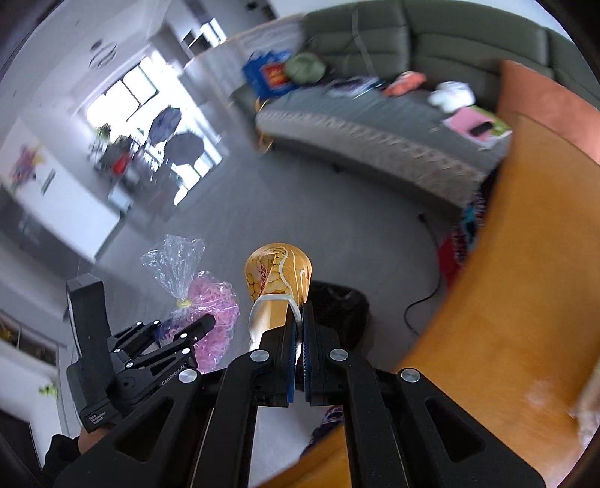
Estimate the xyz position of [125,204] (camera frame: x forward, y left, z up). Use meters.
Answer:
(2.510, 2.481, 0.709)

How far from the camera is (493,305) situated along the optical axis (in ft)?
0.50

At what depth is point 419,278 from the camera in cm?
84.2

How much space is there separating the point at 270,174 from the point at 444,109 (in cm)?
119.8

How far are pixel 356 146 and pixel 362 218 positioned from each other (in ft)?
1.23

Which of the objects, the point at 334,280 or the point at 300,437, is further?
the point at 334,280

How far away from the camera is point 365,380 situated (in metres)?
0.06

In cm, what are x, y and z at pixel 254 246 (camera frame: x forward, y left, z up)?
(126.8, 26.0, 4.5)

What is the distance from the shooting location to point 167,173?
2644 millimetres

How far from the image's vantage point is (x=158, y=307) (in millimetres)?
1329

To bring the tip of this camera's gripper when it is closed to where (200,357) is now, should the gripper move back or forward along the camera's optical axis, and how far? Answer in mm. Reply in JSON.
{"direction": "forward", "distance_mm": 67}

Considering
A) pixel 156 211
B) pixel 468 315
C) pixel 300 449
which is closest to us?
pixel 468 315

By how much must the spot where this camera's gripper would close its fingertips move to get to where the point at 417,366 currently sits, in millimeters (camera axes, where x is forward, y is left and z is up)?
(30, -98, -58)

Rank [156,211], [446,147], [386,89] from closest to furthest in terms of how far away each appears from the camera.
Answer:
[446,147], [386,89], [156,211]

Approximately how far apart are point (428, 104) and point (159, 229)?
2.27 meters

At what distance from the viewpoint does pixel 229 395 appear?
0.187 feet

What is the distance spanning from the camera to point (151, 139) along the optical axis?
3.00m

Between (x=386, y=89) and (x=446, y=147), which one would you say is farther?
(x=386, y=89)

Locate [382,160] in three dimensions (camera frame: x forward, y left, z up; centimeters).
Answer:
(76.6, -30.4, 34.8)

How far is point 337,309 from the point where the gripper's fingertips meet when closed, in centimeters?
57.3

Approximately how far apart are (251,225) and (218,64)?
1.15 metres

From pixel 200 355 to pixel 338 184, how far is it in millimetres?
1211

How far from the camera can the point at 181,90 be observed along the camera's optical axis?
309.3 centimetres

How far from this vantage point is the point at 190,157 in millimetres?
2549

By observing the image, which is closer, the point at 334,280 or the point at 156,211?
the point at 334,280

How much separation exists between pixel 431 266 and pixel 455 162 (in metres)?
0.45

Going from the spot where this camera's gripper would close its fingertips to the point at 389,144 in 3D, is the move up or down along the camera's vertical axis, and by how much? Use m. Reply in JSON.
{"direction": "up", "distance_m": 0.416}
